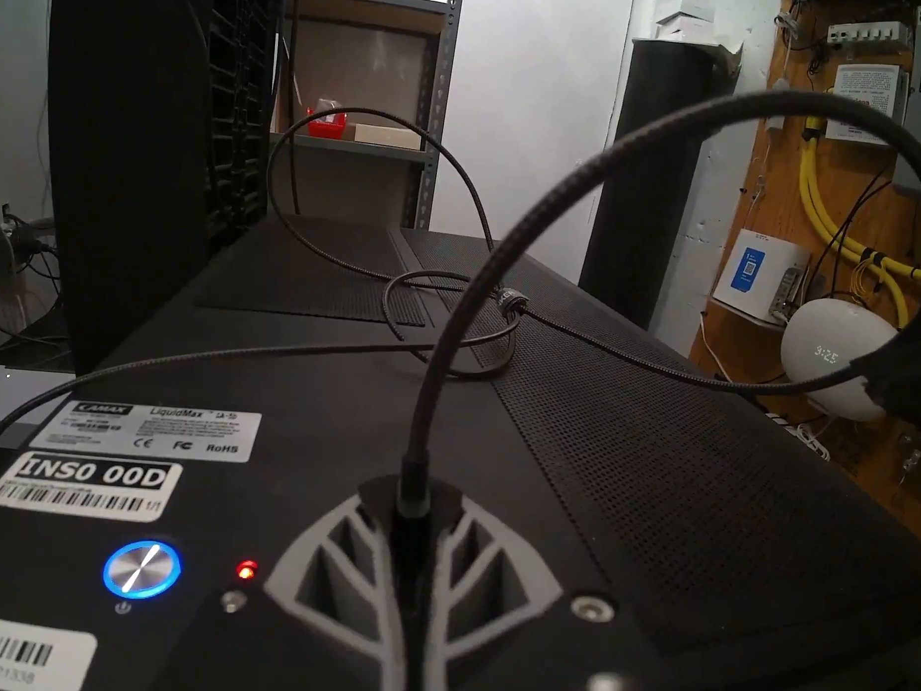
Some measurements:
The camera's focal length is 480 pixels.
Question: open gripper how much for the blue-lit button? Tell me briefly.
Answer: Something like 1.8 cm.

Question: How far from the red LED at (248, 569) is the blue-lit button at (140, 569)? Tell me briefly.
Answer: About 2.5 cm, straight-line.

